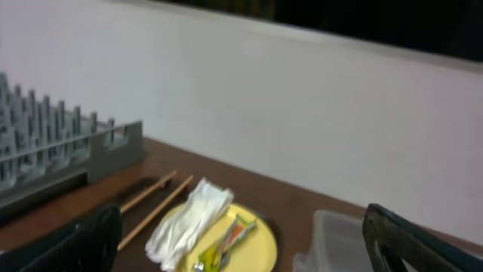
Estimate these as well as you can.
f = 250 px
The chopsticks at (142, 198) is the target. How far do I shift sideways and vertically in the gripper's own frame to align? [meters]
left 0.180 m / down 0.221 m
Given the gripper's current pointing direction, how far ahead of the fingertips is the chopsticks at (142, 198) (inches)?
11.3 in
